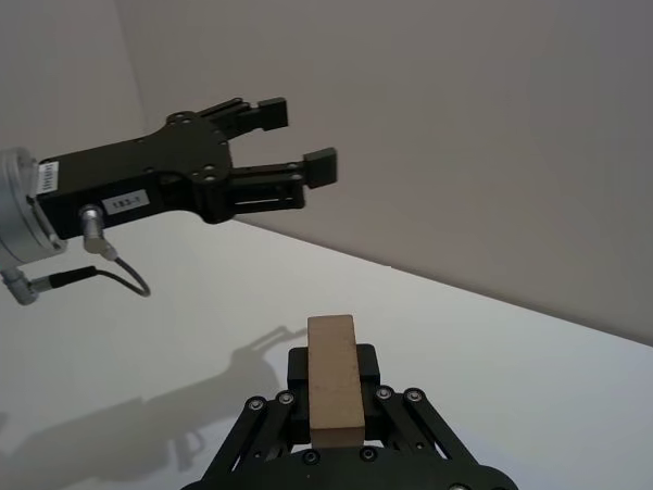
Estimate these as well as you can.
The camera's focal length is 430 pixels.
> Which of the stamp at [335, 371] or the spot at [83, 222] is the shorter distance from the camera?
the stamp at [335, 371]
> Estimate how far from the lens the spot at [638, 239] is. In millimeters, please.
357 mm
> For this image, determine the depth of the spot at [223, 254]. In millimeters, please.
578 mm
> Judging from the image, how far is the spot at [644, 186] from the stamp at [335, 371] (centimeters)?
32.3 cm
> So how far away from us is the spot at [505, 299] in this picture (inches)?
18.0 in
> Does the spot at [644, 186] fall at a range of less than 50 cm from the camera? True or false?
true
